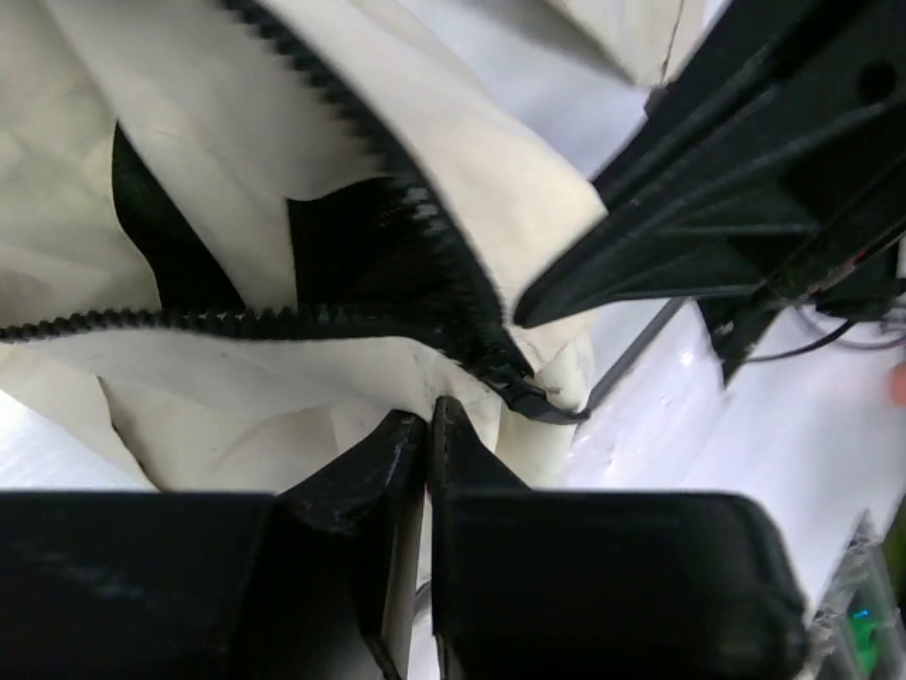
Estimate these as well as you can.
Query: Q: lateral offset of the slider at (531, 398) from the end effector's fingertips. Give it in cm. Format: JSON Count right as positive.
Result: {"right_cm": 2.9}
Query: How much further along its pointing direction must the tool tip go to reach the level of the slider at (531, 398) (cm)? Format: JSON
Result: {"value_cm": 1.1}
